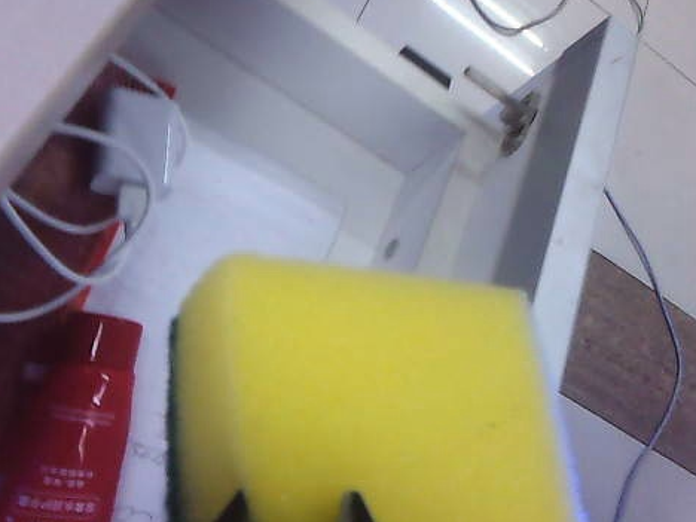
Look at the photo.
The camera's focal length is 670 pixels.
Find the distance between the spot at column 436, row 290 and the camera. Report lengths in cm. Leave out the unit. 12.8
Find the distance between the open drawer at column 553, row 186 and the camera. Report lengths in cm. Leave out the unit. 29.8
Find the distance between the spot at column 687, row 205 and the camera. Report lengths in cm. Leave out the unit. 145.7
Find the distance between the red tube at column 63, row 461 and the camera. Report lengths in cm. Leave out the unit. 28.2
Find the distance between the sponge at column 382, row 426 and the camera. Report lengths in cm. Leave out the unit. 11.1
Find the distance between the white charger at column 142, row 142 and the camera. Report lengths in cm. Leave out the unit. 32.8
